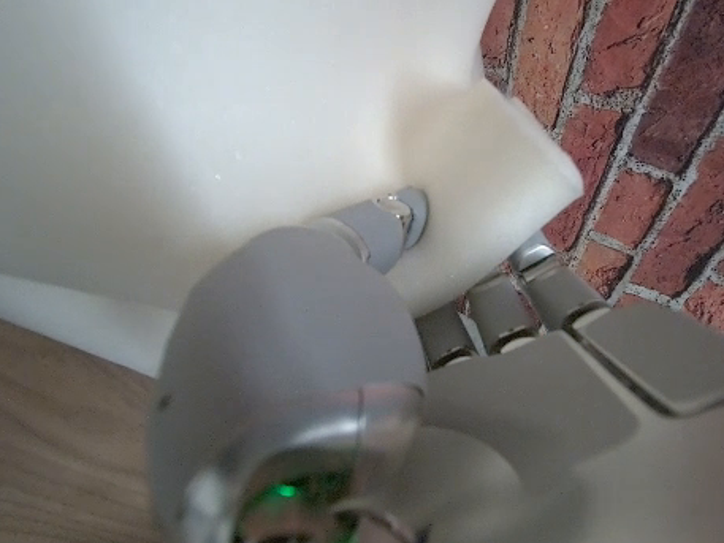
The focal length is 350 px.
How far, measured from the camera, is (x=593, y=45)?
1.045ft

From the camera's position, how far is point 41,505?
210 millimetres

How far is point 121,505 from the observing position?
251mm

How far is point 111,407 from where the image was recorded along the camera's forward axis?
0.221 m

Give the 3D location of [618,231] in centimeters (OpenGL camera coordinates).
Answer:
(32.1, 4.6, -40.1)

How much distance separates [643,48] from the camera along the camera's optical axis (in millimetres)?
295

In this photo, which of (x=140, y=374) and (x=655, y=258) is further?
(x=655, y=258)

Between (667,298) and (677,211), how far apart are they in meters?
0.119

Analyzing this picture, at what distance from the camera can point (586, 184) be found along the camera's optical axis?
1.302ft

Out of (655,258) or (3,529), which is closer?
(3,529)

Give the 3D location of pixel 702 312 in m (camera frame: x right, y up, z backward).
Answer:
(0.427, -0.047, -0.388)

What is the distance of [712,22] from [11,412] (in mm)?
518

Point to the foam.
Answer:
(148, 127)

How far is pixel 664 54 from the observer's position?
0.288 meters

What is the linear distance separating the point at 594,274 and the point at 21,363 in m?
0.549

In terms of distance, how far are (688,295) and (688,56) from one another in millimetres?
259

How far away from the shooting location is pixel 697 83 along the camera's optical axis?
0.284 meters
